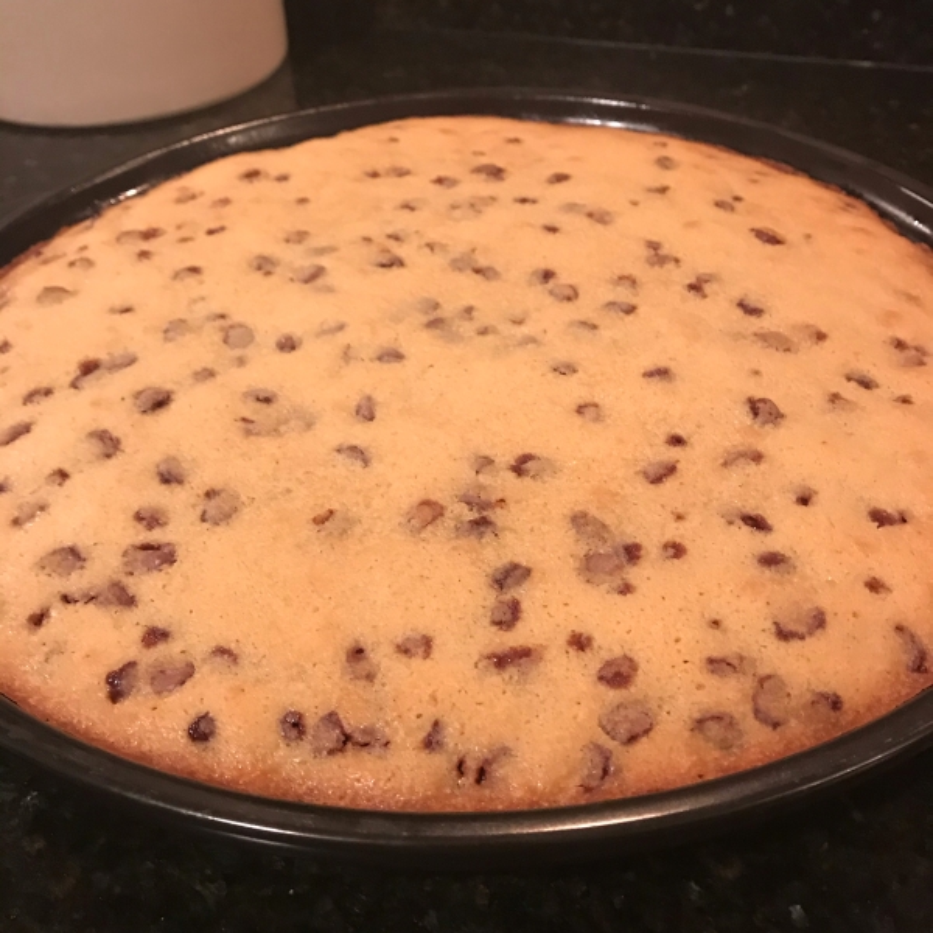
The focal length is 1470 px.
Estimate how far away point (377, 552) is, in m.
0.397
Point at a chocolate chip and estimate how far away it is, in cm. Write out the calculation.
Location: (627, 722)
Opposite edges: (599, 726), (653, 717)
Size in pixels = √((653 - 599)² + (726 - 717)²) = 55 px
Real size ≈ 1.3 cm
Distance = focal length × real size / size in pixels = 1470 × 1.3 / 55 = 34.7 cm
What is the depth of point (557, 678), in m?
0.368
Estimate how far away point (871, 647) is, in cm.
37.2
